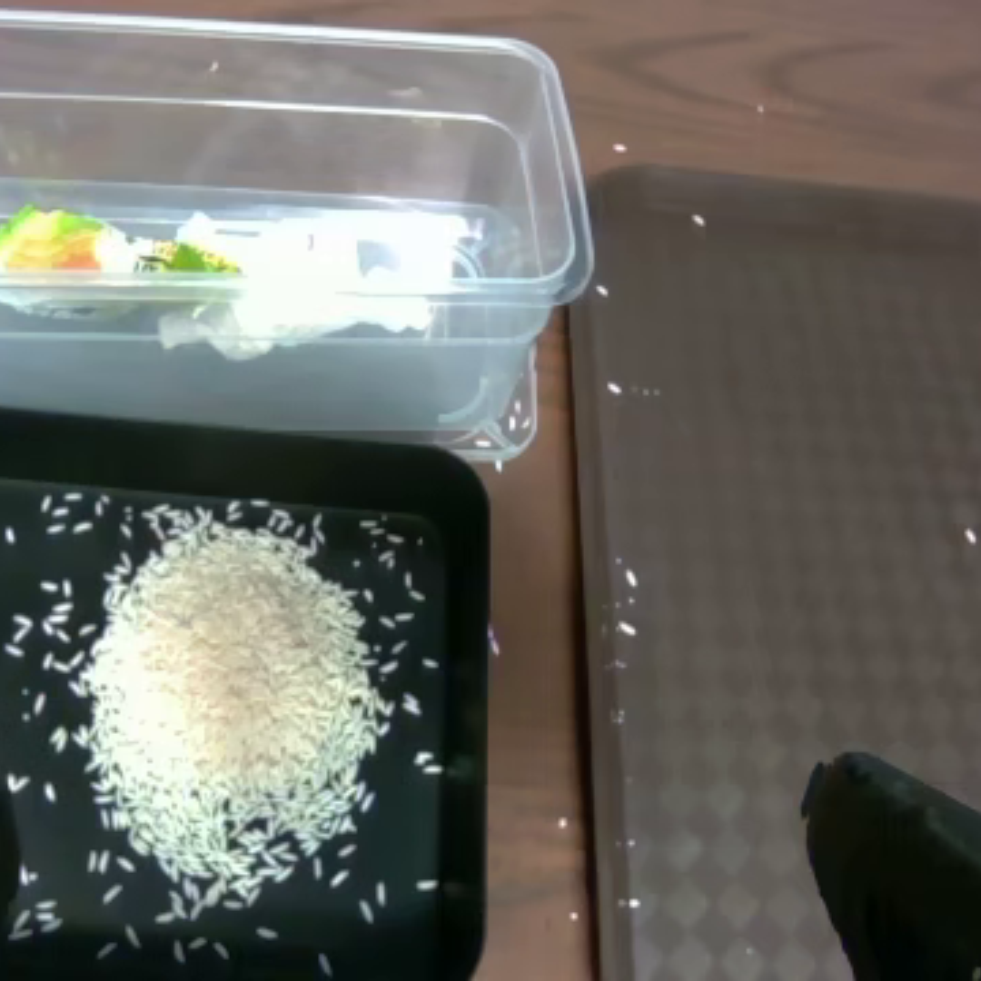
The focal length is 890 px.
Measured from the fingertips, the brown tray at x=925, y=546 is 36.0 cm away.
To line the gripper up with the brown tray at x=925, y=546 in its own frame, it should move 22.2 cm right and 11.5 cm down.
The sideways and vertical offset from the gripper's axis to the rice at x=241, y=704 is 5.9 cm left and 13.4 cm down.
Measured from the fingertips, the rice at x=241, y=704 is 23.1 cm away.
